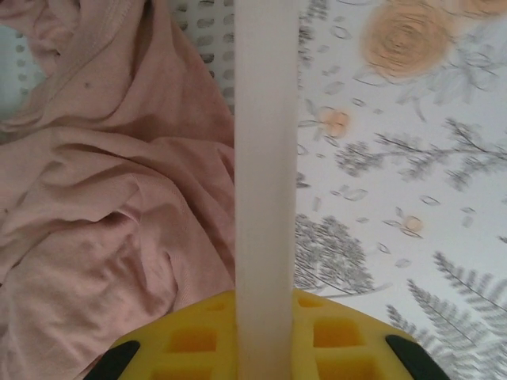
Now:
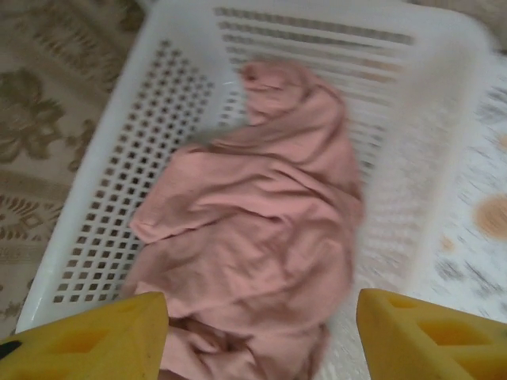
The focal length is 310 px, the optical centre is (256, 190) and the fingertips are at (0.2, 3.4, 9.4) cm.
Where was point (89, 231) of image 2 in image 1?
out of view
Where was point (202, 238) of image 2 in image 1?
[9, 293]
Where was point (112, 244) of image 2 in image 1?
out of view
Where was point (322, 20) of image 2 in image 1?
out of view
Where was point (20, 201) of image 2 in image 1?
out of view
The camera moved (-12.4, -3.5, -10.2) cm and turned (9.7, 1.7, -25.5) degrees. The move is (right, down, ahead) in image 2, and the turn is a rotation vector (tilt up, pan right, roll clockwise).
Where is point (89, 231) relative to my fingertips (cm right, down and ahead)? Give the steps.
In image 1: out of view, so can't triangulate
Depth ≈ 26.1 cm
Right of the camera = (x - centre x) * depth / focal length = (89 - 256) * 26.1 / 310 = -14.1 cm
Down from the camera = (y - centre y) * depth / focal length = (231 - 190) * 26.1 / 310 = 3.5 cm
From the fingertips = (right, down, depth) - fingertips = (-14.1, 3.5, 26.1) - (0.2, 3.4, 9.4) = (-14.3, 0.1, 16.7) cm
If I closed now, would that point be between the fingertips? no
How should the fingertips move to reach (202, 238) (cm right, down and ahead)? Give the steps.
In image 1: (9, 293)
Lens distortion: small
Corrected for the turn = (9, 293) rotated by (-9.7, -1.7, 25.5) degrees = (-51, 226)
Disparity in x = -51 - 202 = -253 px
Pixels from centre = -51 - 256 = -307 px
Depth = (focal length * move right - pixels from centre * move ahead) / disparity = (310 * (-12.4) - (-307) * (-10.2)) / (-253) = (-3844 - 3131.4) / (-253) = -6975.4 / (-253) = 27.6 cm
Right of the camera = (x - centre x) * depth / focal length = (202 - 256) * 27.6 / 310 = -4.8 cm
Down from the camera = (y - centre y) * depth / focal length = (238 - 190) * 27.6 / 310 = 4.3 cm
From the fingertips = (right, down, depth) - fingertips = (-4.8, 4.3, 27.6) - (0.2, 3.4, 9.4) = (-5.0, 0.9, 18.2) cm
If I closed now, would that point be between the fingertips? no
